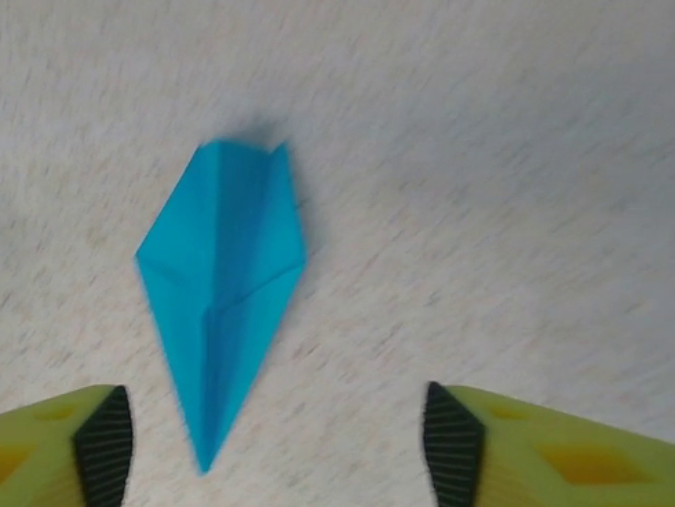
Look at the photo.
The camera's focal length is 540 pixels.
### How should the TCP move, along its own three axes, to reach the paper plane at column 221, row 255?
left 1.2 inches, down 3.5 inches, forward 8.0 inches

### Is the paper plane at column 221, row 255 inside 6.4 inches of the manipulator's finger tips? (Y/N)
N

